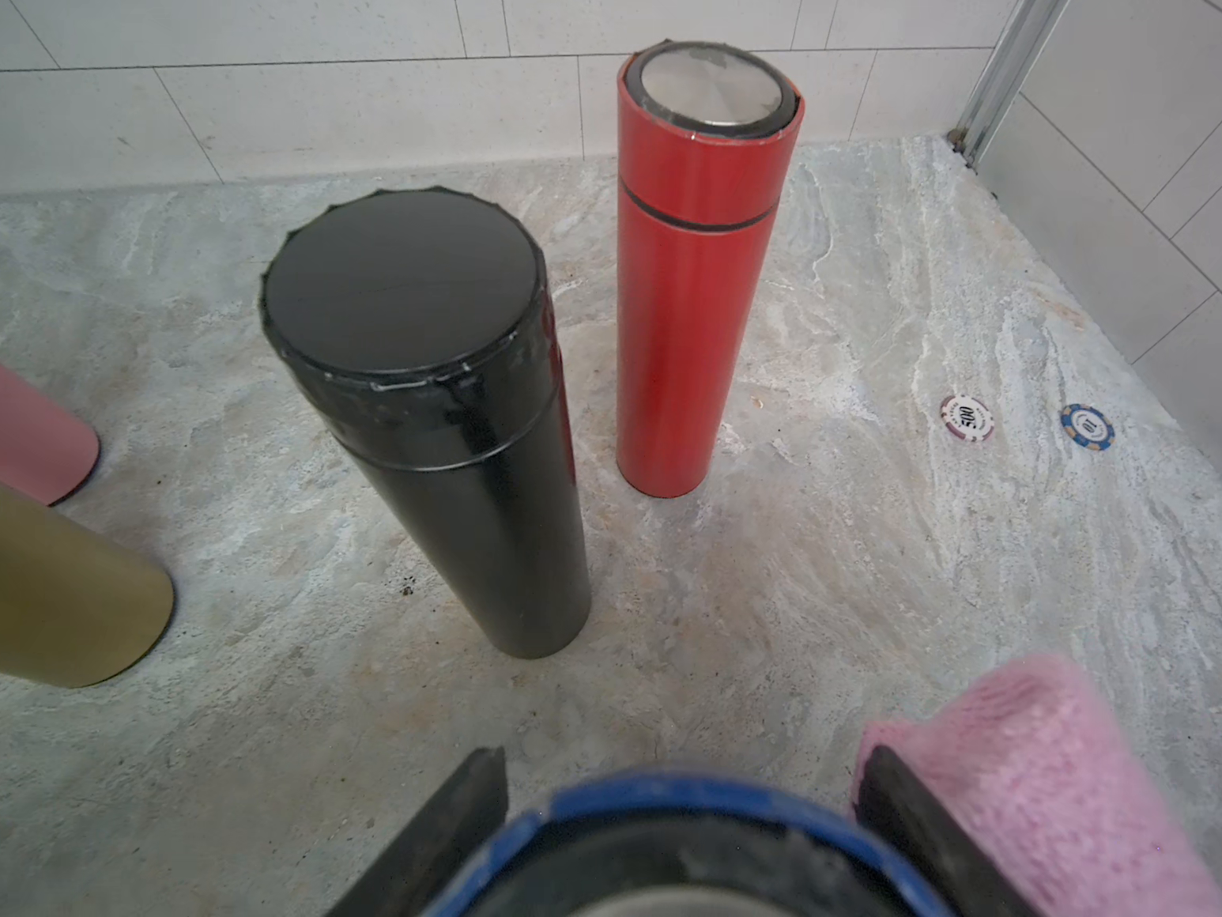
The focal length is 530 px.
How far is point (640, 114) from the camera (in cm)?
16.9
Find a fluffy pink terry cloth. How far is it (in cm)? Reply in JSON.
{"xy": [1021, 756], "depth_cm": 10.1}
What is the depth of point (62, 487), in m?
0.31
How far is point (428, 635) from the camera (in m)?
0.29
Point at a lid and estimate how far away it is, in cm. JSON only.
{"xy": [710, 88], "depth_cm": 17.8}
